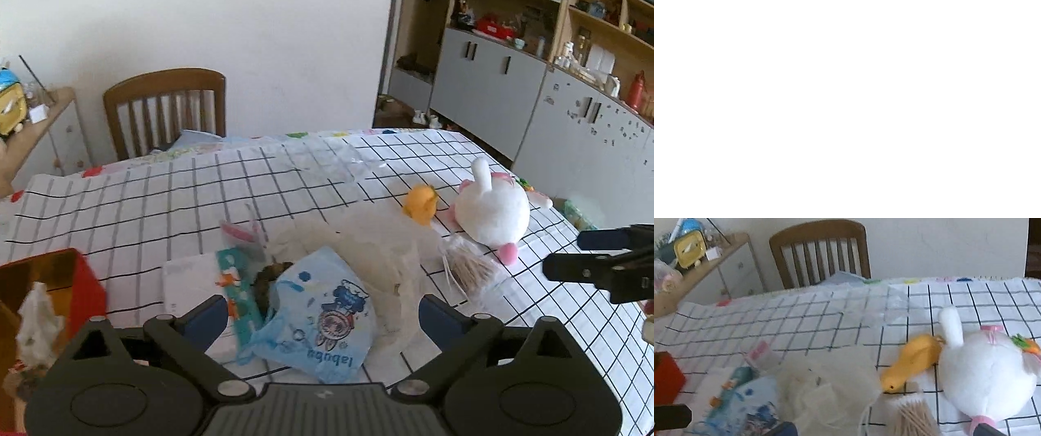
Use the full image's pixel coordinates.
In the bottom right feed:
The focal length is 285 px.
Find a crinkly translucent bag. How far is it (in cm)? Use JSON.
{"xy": [820, 389], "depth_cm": 28.8}
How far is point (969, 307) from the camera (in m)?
0.464
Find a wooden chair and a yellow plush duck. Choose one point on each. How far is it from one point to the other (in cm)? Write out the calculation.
Wooden chair: at (820, 251), depth ≈ 114.7 cm
Yellow plush duck: at (912, 361), depth ≈ 35.0 cm
Difference across the image ≈ 56.9 cm
Depth difference = 114.7 − 35.0 = 79.7 cm
Distance = √(difference across the image² + depth difference²) = √(56.9² + 79.7²) = 97.9 cm
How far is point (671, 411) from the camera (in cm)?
16.4
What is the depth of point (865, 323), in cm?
46.2
